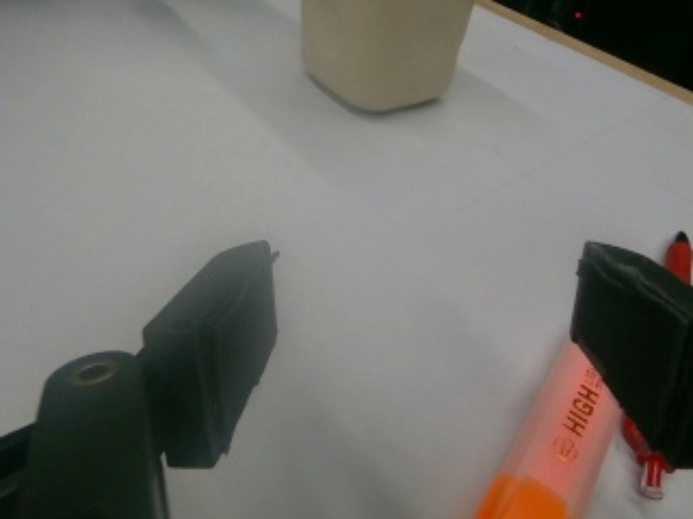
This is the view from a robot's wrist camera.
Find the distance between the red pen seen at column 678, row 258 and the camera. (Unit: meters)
~0.21 meters
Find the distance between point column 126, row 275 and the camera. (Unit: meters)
~0.18 meters
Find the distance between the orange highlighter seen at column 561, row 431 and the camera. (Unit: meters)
~0.14 meters
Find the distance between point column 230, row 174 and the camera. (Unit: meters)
~0.23 meters
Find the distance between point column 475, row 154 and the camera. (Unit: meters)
~0.27 meters
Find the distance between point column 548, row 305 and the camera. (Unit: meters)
~0.19 meters
